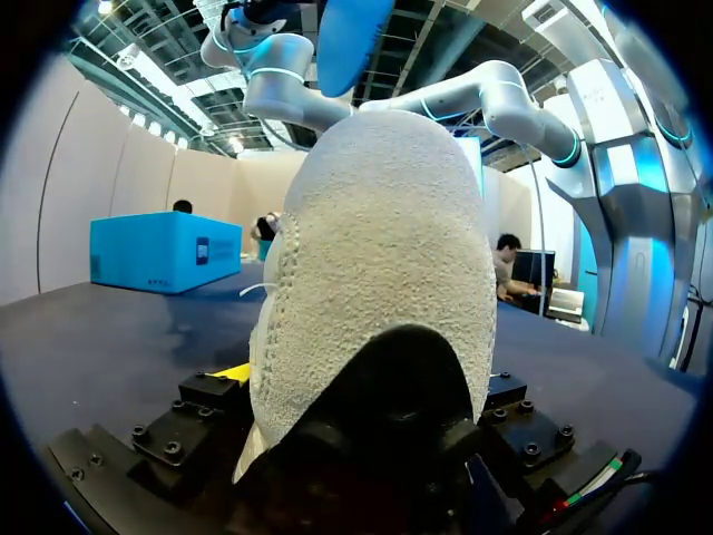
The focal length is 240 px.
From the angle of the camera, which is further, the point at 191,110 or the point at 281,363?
the point at 191,110

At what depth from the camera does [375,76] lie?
384.6 centimetres

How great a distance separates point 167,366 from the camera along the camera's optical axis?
0.409 feet

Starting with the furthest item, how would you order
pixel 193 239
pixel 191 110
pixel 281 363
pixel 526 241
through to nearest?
pixel 191 110
pixel 526 241
pixel 193 239
pixel 281 363

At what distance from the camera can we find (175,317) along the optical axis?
22.2 cm

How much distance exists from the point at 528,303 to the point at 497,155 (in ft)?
13.032

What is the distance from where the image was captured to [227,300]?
1.090ft

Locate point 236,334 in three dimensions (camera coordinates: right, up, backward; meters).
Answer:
(-0.118, -0.062, -0.209)

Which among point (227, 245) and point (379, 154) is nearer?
point (379, 154)

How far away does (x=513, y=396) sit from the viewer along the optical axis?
69 mm

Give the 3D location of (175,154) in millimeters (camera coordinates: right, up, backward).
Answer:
(-1882, 1249, -1705)

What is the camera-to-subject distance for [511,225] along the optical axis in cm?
224.8

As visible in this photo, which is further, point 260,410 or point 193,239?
point 193,239

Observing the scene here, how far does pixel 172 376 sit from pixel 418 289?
0.167 metres

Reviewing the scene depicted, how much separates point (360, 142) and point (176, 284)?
15.68 inches

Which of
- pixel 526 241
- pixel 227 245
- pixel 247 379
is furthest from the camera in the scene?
pixel 526 241

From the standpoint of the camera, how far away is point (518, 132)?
342 mm

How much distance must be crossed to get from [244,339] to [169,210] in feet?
8.319

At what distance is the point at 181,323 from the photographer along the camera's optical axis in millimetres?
207

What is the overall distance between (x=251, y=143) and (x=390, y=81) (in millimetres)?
3832

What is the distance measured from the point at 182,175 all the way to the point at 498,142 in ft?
18.487

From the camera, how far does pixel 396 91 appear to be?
4.200 meters

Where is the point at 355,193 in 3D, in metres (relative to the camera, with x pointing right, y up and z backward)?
(0.000, 0.023, -0.065)
